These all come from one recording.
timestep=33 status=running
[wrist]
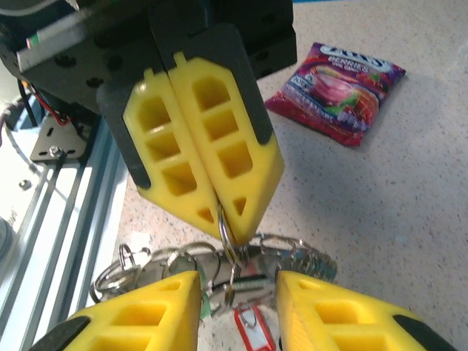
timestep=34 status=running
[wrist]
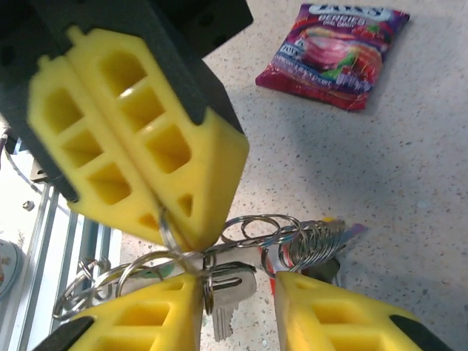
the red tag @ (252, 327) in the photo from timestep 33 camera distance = 24.2 cm
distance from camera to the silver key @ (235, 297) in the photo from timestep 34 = 10.5 cm
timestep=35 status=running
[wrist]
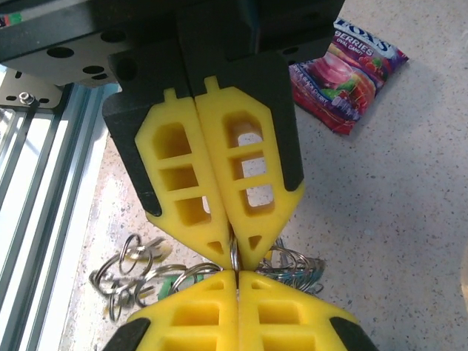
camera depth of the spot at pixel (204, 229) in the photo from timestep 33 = 10.1 cm
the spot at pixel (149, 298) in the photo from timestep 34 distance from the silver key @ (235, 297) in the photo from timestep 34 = 4.2 cm
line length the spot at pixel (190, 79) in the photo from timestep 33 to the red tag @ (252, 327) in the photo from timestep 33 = 22.0 cm
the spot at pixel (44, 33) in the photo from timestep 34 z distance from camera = 7.9 cm
